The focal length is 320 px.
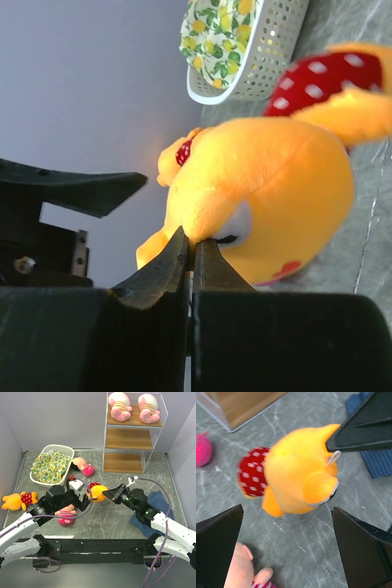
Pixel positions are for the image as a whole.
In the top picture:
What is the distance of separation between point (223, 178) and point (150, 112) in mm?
650

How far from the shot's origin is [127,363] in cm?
4.4

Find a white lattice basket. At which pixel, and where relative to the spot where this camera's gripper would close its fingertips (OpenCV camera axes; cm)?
[261,61], offset (9.0, -20.0, 28.0)

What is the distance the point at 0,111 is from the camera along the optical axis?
2.120 ft

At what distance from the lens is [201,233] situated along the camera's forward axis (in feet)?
0.408

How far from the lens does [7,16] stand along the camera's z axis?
63.1 centimetres

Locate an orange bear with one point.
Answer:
[282,188]

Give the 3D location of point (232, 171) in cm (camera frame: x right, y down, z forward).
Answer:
(1.6, -1.1, 14.1)

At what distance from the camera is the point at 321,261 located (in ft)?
1.206

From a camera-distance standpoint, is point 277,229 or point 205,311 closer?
point 205,311

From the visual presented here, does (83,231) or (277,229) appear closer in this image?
(277,229)

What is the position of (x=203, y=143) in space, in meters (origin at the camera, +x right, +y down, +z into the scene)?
(0.004, -0.025, 0.157)

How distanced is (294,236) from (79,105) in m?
0.656

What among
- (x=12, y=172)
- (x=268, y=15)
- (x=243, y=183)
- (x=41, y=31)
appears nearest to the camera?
(x=243, y=183)

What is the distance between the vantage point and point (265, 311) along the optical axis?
0.106 feet

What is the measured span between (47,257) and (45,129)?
0.494 metres

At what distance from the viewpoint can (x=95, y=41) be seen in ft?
2.271

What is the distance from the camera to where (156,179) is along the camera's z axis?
751 mm

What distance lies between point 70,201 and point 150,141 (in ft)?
1.669
